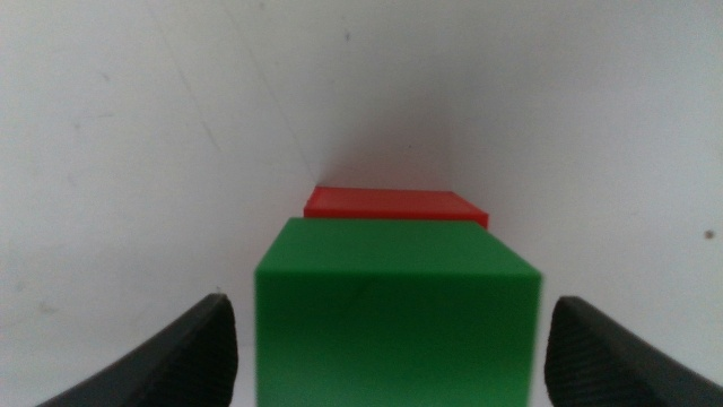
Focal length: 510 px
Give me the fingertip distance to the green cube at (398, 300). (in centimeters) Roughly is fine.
I'd put it at 4 cm.
